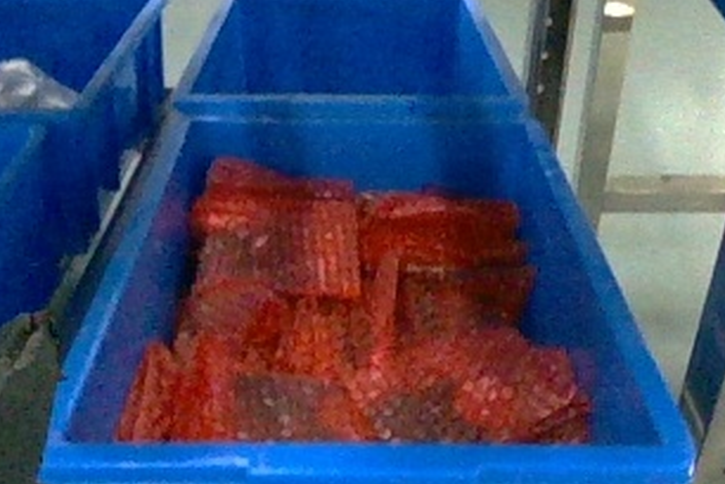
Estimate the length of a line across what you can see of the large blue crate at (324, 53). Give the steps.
Real size ~ 33.8 cm
Endpoints: (195, 53), (503, 53)
Apparent size = 503 - 195 = 308 px
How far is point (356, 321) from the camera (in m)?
0.756
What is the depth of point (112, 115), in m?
1.058
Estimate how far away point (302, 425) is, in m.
0.616
